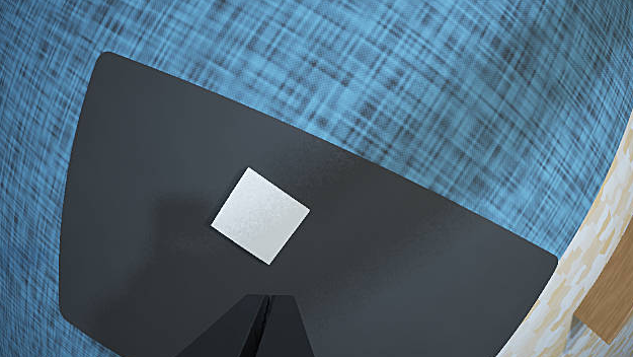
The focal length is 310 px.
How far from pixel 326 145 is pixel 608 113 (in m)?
0.279

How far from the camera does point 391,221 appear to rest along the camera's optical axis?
21.3cm

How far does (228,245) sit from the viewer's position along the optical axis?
21.6 cm

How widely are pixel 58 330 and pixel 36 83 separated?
275mm

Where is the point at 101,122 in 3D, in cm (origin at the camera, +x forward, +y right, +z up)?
(19.6, -16.7, 4.4)

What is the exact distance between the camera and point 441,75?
7.63 inches

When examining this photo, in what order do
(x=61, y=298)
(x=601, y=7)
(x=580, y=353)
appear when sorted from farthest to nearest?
(x=580, y=353), (x=61, y=298), (x=601, y=7)

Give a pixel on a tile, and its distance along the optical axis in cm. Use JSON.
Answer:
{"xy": [259, 216], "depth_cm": 20.8}

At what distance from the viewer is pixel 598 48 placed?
0.608ft

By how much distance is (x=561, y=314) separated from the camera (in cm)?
96.2

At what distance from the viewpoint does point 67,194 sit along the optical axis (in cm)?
20.7

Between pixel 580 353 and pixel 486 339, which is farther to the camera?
pixel 580 353

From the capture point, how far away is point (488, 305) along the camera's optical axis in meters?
0.230

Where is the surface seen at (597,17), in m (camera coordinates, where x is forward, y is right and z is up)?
(0.179, 0.272, 0.155)

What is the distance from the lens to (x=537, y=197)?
0.212 meters

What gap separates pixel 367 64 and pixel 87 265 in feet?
0.953

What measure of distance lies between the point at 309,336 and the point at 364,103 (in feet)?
0.613
